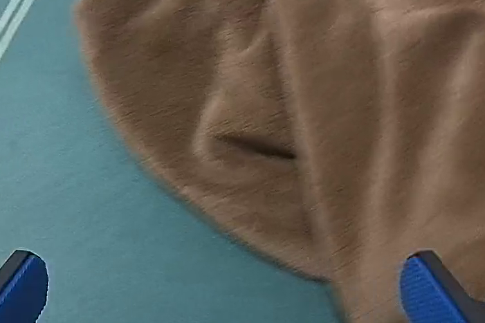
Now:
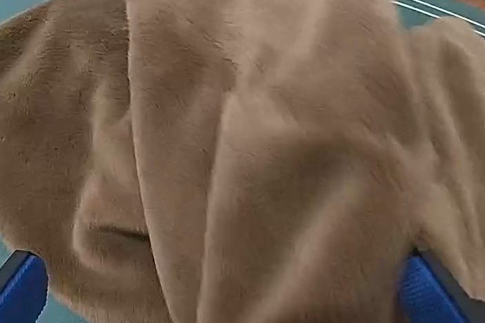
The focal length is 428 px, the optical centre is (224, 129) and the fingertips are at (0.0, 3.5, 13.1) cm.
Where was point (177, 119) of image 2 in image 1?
[320, 37]
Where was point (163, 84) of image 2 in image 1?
[304, 12]
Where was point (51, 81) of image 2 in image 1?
[188, 18]
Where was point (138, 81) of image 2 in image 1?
[285, 10]
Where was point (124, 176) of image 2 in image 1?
[250, 92]
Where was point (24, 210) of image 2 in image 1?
[156, 118]
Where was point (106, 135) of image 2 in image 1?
[233, 62]
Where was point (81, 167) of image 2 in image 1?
[206, 89]
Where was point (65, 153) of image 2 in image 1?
[193, 77]
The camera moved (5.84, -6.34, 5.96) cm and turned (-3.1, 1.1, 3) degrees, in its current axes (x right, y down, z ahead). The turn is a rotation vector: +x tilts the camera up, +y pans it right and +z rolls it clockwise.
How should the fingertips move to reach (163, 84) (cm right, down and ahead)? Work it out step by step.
Same point in image 1: (304, 12)
Lens distortion: small
Without the rotation = (304, 12) rotated by (3.1, -1.1, -3) degrees = (290, -17)
Parallax in x = 290 − 163 = 127 px
Pixels from centre = 290 − 224 = 66 px
Depth = (focal length × move right − pixels from centre × move ahead) ÷ parallax = (428 × 5.84 − 66 × 5.96) ÷ 127 = (2499.52 − 393.36) ÷ 127 = 2106.16 ÷ 127 = 16.6 cm
Right of the camera = (x − centre x) × depth ÷ focal length = (163 − 224) × 16.6 ÷ 428 = -2.4 cm
Down from the camera = (y − centre y) × depth ÷ focal length = (84 − 129) × 16.6 ÷ 428 = -1.7 cm
Offset = (right, down, depth) − fingertips = (-2.4, -1.7, 16.6) − (0.0, 3.5, 13.1) = (-2.4, -5.2, 3.5) cm
Between the fingers? no
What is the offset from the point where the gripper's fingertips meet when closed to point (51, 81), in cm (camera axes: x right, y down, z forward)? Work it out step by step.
Same point in image 1: (188, 18)
Lens distortion: too large to triangulate
Depth by eye ≈ 21.3 cm
Right of the camera ≈ -9.2 cm
Down from the camera ≈ -2.5 cm
Offset = (right, down, depth) − fingertips = (-9.2, -2.5, 21.3) − (0.0, 3.5, 13.1) = (-9.2, -6.0, 8.2) cm
Between the fingers? no
